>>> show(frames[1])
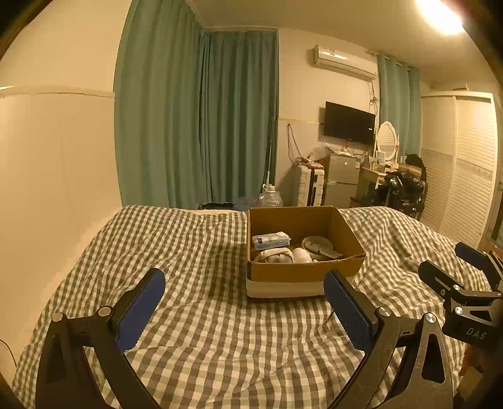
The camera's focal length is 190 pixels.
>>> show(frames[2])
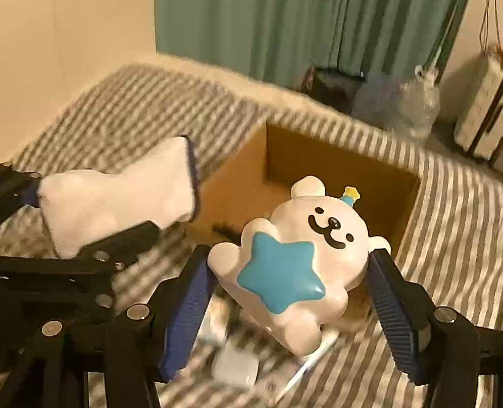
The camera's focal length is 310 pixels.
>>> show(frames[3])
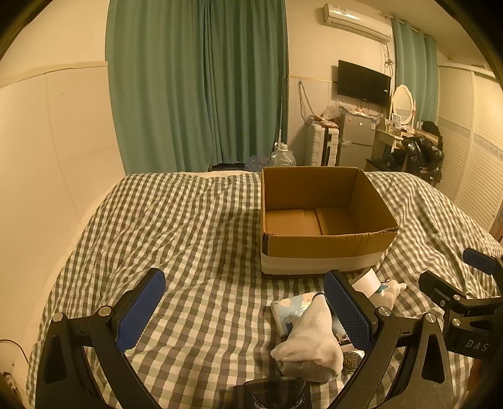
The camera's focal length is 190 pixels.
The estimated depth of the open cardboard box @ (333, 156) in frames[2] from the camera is 0.4m.
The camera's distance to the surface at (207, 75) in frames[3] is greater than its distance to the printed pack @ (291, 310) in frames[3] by 1.6m.
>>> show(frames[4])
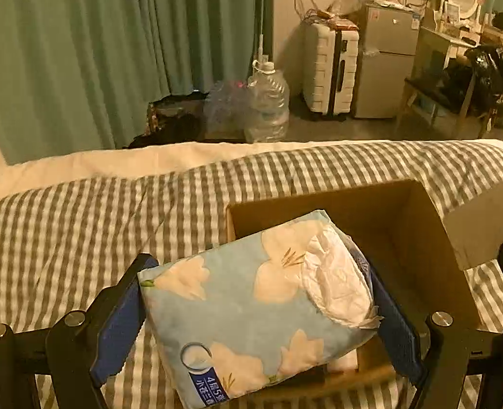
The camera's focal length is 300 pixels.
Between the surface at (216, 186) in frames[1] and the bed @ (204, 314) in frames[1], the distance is 2.4m.
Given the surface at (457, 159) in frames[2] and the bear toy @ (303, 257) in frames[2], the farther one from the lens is the surface at (457, 159) in frames[2].
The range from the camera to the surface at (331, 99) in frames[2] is 1.9m.
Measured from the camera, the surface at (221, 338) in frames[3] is 0.2m away.
